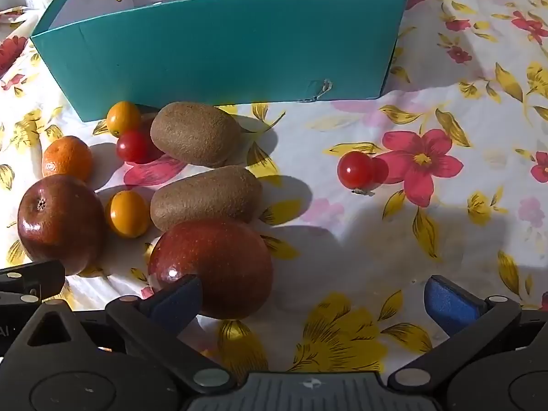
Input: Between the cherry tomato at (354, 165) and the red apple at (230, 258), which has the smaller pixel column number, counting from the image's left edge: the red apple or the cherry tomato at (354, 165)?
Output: The red apple
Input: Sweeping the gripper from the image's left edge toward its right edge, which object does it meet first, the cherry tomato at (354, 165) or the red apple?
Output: The red apple
